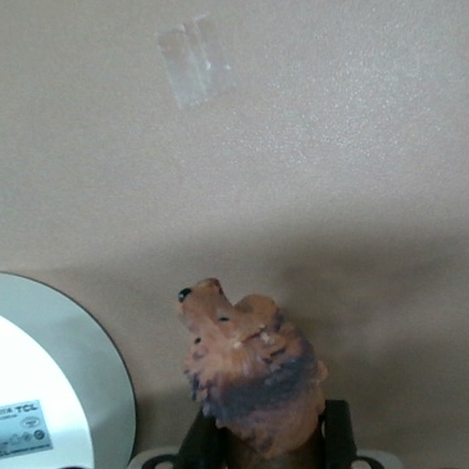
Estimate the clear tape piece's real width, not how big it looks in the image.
2.3 centimetres.
